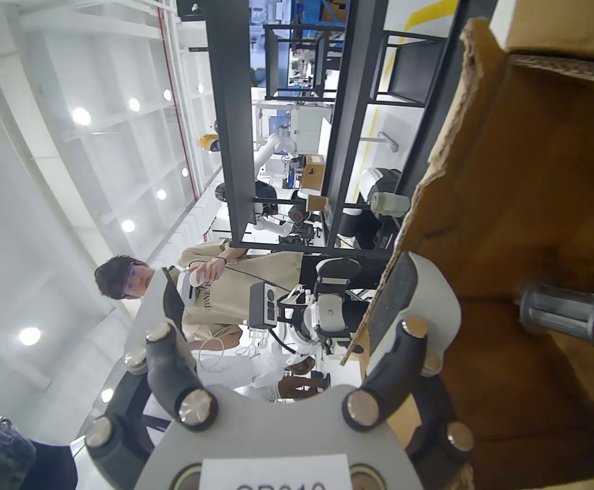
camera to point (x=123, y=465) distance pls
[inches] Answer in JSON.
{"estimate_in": 2.4}
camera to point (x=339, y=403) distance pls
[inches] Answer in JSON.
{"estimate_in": 2.5}
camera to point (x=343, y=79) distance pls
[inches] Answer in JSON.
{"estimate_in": 28.0}
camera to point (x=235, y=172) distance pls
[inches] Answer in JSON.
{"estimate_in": 26.3}
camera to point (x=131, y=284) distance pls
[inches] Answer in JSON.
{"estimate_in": 34.3}
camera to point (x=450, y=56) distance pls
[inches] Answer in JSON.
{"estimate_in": 26.4}
